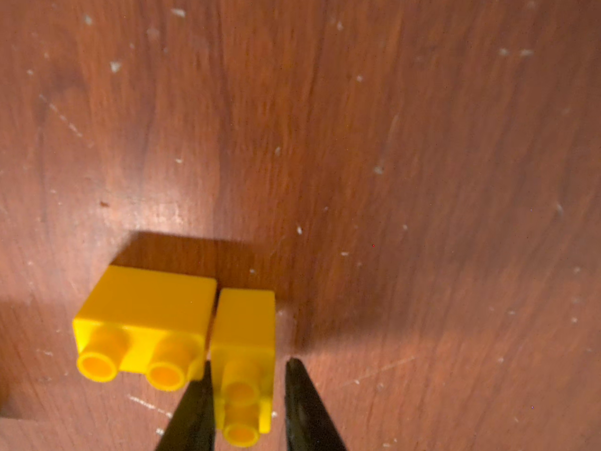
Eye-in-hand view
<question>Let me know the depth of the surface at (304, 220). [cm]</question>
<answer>8.1</answer>
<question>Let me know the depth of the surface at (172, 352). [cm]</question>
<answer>7.1</answer>
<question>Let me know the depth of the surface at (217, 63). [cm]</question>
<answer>6.1</answer>
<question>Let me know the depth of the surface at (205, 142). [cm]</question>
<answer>6.9</answer>
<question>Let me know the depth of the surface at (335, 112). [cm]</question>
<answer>6.9</answer>
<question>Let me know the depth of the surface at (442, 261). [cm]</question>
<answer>9.1</answer>
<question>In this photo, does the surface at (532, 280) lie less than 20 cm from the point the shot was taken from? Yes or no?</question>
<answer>yes</answer>
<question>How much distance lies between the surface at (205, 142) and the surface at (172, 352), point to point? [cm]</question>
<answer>4.5</answer>
